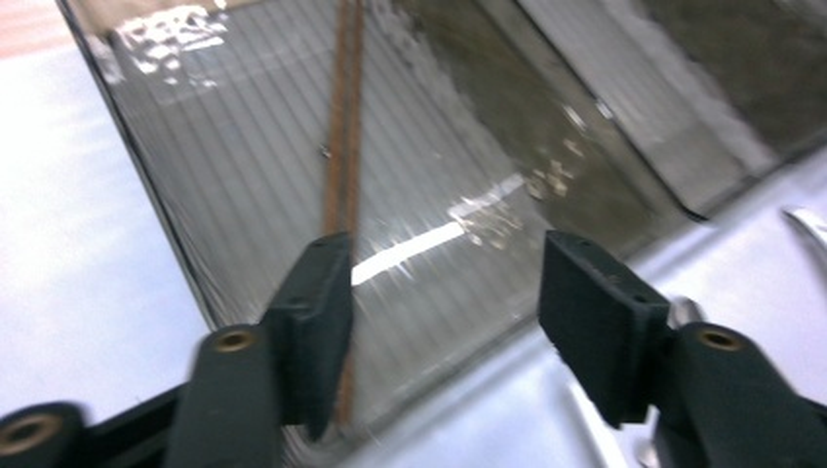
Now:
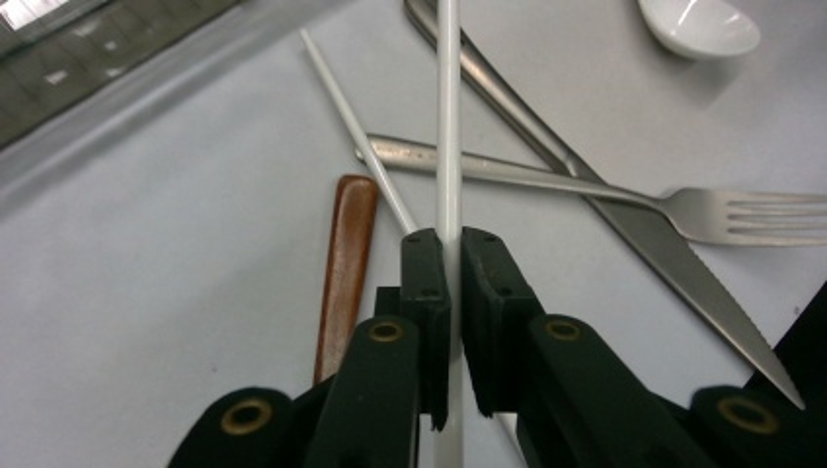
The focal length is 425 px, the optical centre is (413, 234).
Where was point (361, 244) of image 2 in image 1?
out of view
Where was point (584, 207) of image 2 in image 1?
out of view
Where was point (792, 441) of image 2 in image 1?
on the gripper
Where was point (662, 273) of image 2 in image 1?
out of view
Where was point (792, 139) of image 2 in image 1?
out of view
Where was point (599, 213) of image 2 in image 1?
out of view
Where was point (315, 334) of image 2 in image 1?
out of view
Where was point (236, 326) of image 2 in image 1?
out of view
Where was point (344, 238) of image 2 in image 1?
out of view
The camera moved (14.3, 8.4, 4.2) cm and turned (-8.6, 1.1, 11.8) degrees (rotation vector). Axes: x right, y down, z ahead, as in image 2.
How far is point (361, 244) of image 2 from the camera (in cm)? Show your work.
Match in image 1: out of view, so can't triangulate
Estimated depth ~ 15.8 cm
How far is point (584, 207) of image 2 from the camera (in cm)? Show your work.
Match in image 1: out of view, so can't triangulate
Estimated depth ~ 17.8 cm
